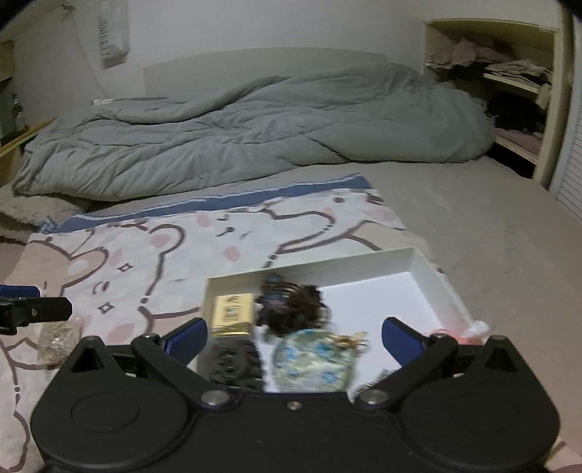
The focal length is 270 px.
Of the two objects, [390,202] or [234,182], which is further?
[234,182]

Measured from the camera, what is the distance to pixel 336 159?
30.93 inches

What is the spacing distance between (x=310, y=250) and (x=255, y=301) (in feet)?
0.468

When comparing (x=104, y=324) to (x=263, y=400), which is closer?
(x=263, y=400)

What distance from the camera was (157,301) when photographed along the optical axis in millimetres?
387

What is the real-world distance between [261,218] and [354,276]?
0.788 ft

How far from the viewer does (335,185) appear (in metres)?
0.670

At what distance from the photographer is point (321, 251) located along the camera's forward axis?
46.0 centimetres

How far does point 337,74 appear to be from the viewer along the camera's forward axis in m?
0.907

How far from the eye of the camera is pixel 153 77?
0.908m

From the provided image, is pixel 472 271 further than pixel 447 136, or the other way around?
pixel 447 136

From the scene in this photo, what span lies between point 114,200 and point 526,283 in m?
1.071

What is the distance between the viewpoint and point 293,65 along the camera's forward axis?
3.317ft

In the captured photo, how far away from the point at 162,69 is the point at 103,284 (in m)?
1.035

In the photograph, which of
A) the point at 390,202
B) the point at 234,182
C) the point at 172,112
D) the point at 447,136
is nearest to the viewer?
the point at 390,202

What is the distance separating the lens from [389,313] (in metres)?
0.350

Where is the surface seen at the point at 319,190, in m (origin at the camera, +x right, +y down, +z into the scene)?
(0.055, -0.152, 0.645)

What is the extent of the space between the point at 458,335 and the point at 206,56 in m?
1.297

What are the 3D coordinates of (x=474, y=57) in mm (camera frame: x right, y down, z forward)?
(797, -877, 775)

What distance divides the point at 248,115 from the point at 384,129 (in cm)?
46.2

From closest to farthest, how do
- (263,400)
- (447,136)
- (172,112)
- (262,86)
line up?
(263,400) < (447,136) < (172,112) < (262,86)

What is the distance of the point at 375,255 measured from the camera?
38.8 cm

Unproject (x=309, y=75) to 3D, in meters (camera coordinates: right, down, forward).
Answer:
(0.049, -0.712, 0.923)
